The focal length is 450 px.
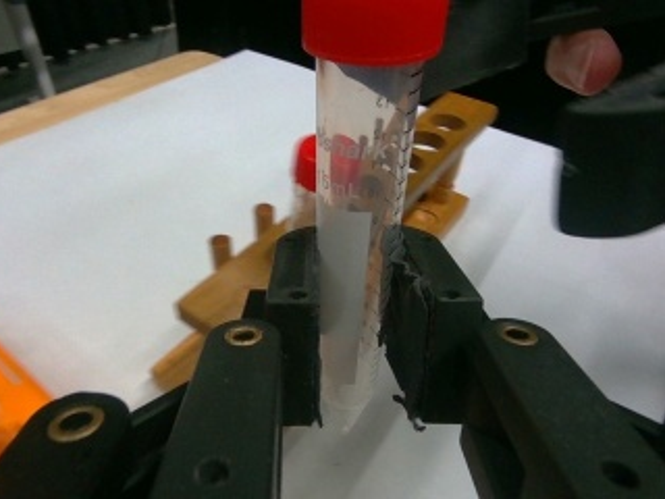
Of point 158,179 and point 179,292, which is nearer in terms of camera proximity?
point 179,292

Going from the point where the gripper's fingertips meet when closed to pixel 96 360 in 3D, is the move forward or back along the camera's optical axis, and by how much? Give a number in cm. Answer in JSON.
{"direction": "forward", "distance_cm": 11.5}

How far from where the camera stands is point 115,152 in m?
0.376

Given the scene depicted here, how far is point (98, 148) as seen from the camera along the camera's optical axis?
37.8cm

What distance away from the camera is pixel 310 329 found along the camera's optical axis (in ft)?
0.247

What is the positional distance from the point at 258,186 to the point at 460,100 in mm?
161

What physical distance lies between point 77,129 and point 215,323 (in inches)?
13.47

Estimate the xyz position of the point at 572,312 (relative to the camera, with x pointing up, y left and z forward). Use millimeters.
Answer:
(-39, -149, 286)

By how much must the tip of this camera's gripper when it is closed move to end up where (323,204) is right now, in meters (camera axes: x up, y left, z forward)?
(0.015, 0.006, -0.040)

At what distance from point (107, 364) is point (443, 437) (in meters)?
0.173

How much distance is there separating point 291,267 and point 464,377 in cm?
3.6

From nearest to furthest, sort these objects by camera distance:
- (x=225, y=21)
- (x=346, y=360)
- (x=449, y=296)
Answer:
(x=449, y=296) → (x=346, y=360) → (x=225, y=21)

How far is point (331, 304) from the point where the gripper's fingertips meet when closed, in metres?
0.026

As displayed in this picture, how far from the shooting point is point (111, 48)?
86.53 inches

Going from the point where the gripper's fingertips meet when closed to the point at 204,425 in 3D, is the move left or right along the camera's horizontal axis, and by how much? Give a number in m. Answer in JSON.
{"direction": "left", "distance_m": 0.019}

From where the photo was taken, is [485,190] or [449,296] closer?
[449,296]

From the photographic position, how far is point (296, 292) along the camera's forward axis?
3.05 inches

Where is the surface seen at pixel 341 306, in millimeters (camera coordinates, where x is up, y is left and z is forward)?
(-11, -2, 87)

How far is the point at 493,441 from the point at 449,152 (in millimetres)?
199

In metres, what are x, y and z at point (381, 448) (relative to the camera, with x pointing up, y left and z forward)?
(-0.092, -0.022, 0.210)

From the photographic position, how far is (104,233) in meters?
0.300

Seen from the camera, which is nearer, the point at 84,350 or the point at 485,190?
the point at 84,350

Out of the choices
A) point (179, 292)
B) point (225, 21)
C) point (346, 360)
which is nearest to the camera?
point (346, 360)

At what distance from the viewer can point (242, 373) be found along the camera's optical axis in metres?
0.062

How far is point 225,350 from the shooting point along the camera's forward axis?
67 millimetres

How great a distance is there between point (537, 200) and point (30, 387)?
363mm

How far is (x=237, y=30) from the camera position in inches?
51.35
